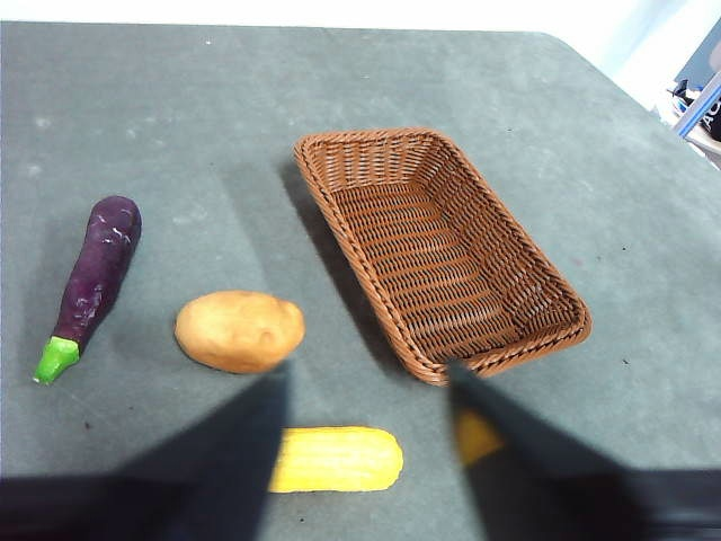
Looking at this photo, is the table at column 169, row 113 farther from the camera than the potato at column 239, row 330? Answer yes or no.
yes
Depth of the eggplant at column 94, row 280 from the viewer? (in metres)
around 0.380 metres
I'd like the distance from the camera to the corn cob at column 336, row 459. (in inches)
around 13.3 inches
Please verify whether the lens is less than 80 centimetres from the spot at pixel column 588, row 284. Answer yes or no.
yes
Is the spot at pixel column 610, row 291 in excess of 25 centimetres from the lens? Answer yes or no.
yes
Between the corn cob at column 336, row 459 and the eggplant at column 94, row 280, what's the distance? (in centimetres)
around 22.0 centimetres
